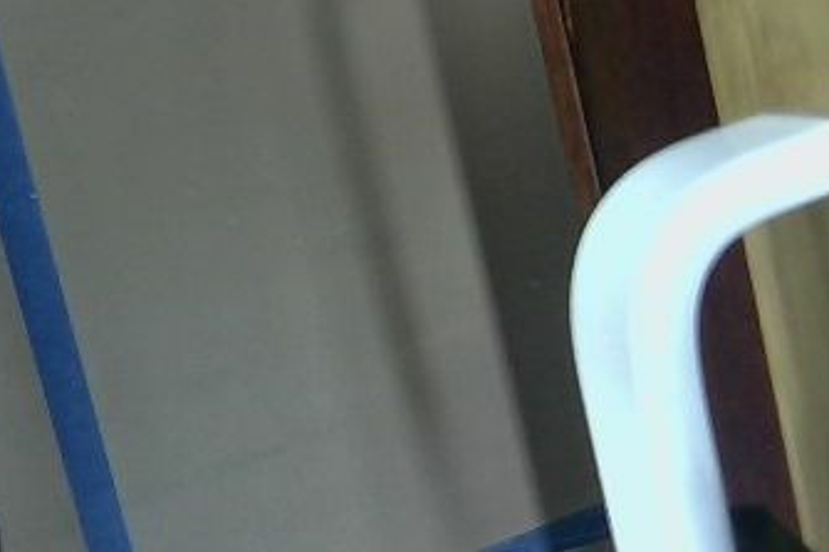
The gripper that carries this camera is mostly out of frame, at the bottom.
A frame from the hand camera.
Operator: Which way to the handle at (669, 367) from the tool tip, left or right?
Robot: Right
